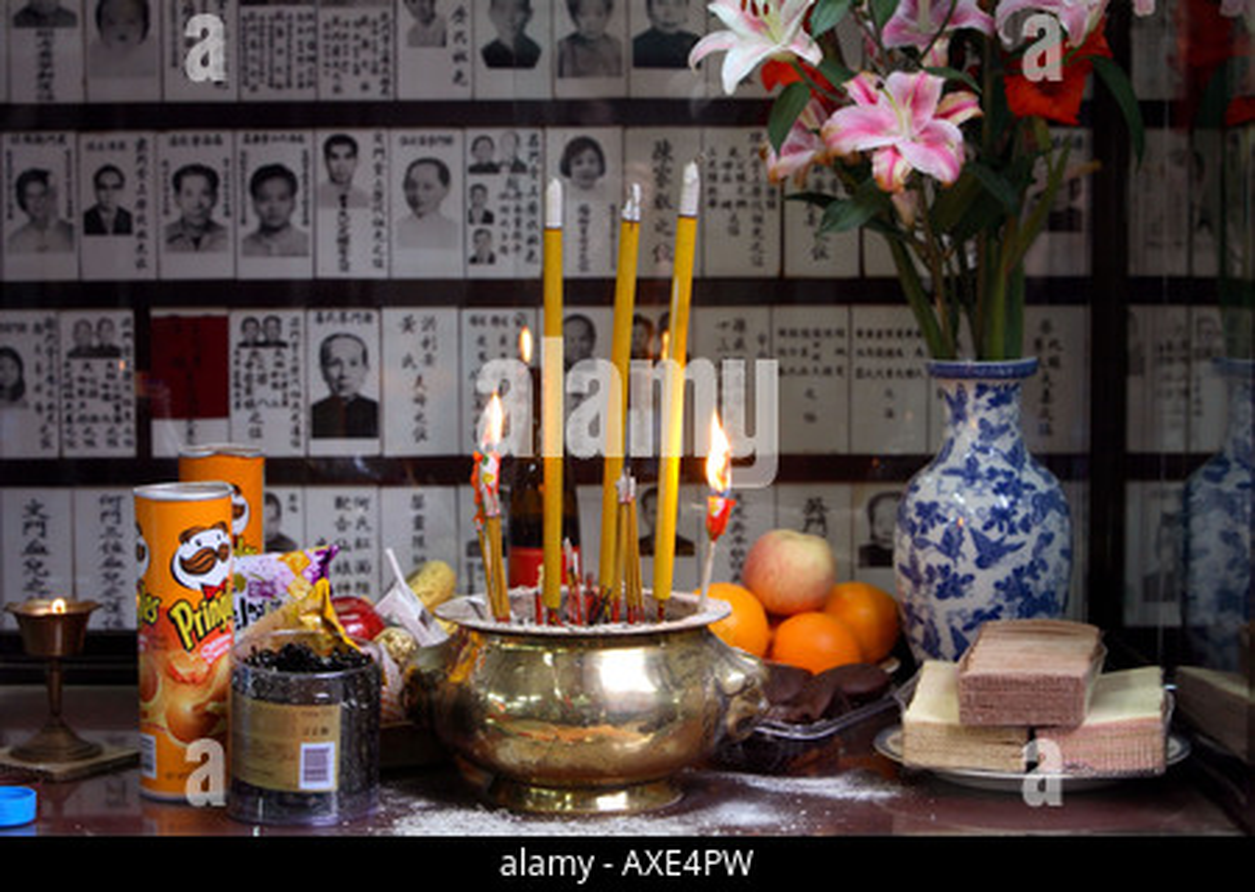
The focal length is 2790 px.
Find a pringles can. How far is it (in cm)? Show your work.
Position in the image: (182, 628)
Endpoints: (177, 798), (188, 483)
Size in pixels = sqrt((188 - 177)^2 + (798 - 483)^2) = 315 px
Real size: about 23.3 cm
Depth = focal length * real size / size in pixels = 2790 * 23.3 / 315 = 206.4 cm
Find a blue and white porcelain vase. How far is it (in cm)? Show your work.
Position in the image: (980, 519)
Endpoints: (960, 656), (997, 363)
Size in pixels = sqrt((997 - 960)^2 + (656 - 363)^2) = 295 px
Real size: about 24.3 cm
Depth = focal length * real size / size in pixels = 2790 * 24.3 / 295 = 229.8 cm
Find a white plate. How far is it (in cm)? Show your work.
Position in the image: (1016, 779)
Endpoints: (877, 751), (1183, 759)
Size in pixels = sqrt((1183 - 877)^2 + (759 - 751)^2) = 306 px
Real size: about 24.1 cm
Depth = focal length * real size / size in pixels = 2790 * 24.1 / 306 = 219.7 cm
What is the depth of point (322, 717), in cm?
199.5
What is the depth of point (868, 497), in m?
2.522
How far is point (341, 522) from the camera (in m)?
2.512
